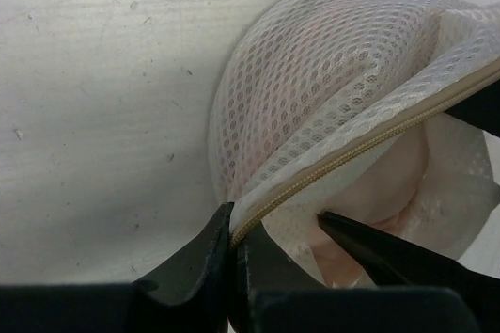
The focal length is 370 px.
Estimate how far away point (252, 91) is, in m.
0.16
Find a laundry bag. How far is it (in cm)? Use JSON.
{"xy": [338, 85], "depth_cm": 13.8}
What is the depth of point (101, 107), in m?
0.15
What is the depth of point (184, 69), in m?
0.17
